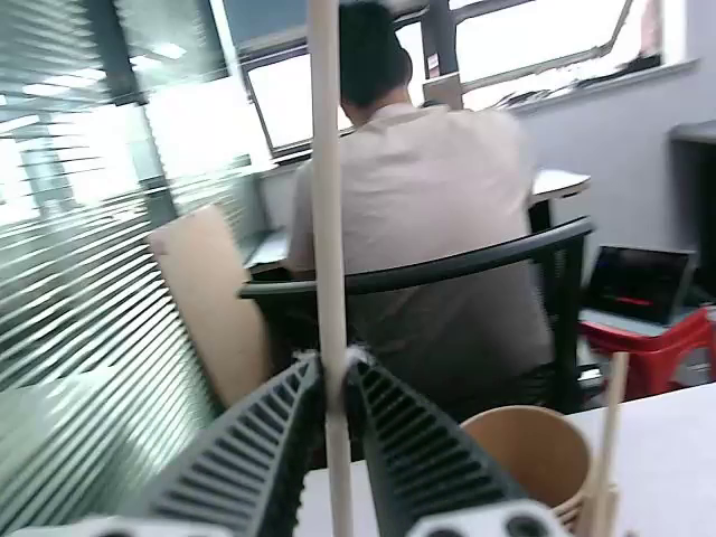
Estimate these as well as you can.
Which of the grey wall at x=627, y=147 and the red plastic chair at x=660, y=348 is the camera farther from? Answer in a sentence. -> Seen from the camera, of the grey wall at x=627, y=147 and the red plastic chair at x=660, y=348 the further one is the grey wall.
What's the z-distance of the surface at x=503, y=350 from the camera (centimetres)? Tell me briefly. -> The depth of the surface at x=503, y=350 is 80.6 centimetres.
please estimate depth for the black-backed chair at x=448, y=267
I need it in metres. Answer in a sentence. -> From the lens, the black-backed chair at x=448, y=267 is about 0.688 metres away.
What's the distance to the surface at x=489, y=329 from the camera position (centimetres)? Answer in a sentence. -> Looking through the camera, the surface at x=489, y=329 is about 79.1 centimetres away.
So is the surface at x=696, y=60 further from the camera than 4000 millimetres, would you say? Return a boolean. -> False
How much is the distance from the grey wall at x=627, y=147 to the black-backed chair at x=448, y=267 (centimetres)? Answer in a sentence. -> Taking depth into account, the grey wall at x=627, y=147 and the black-backed chair at x=448, y=267 are 171.3 centimetres apart.
